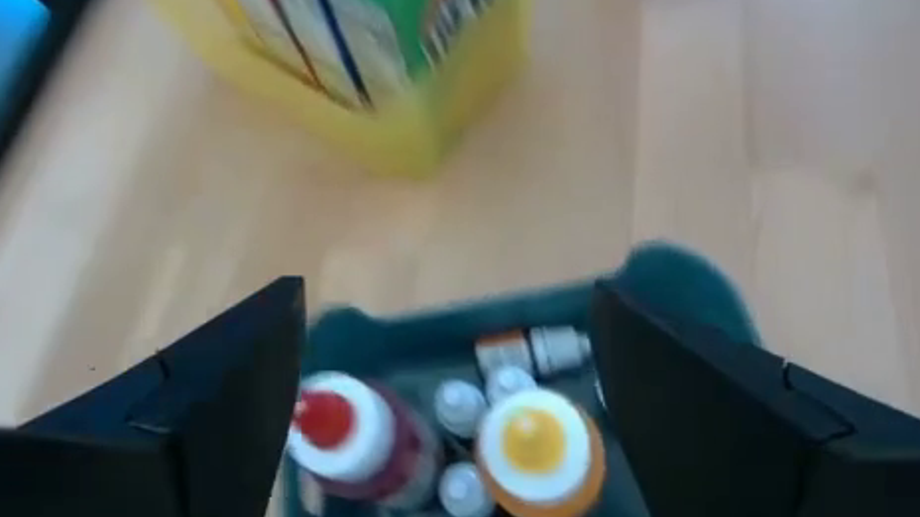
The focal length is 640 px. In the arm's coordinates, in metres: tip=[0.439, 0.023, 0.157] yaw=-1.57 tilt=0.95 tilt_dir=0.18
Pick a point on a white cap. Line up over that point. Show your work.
White cap: at (457, 397)
Going straight down, the gripper lands at: (489, 408)
Error right in the picture ≈ -0.015 m
Error up in the picture ≈ 0.019 m
Picture right, in the arm's axes = (cos(yaw), sin(yaw)) = (cos(-1.57), sin(-1.57)) = (0.001, -1.000)
Picture up, in the arm's axes = (-sin(yaw), cos(yaw)) = (1.000, 0.001)
Move = error right × picture right + error up × picture up = -0.015 × (0.001, -1.000) + 0.019 × (1.000, 0.001) = (0.019, 0.015) m
Target = tip + move = (0.439, 0.023) + (0.019, 0.015) = (0.458, 0.038) m
Length of the move = √(0.019² + 0.015²) = 0.024 m
Lined up before moving (within 0.02 m)? 0.024 ≥ 0.02, so no
